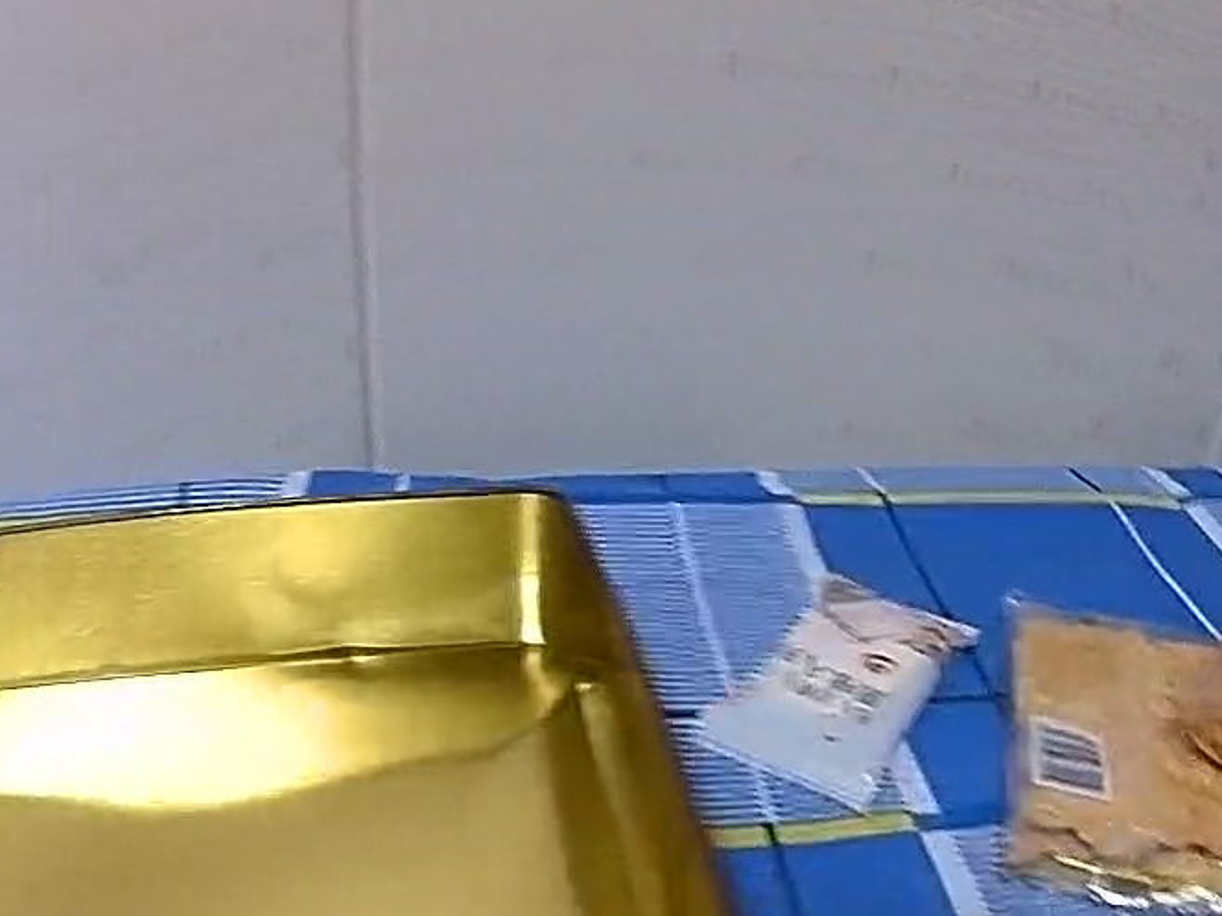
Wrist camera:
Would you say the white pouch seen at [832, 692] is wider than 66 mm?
no

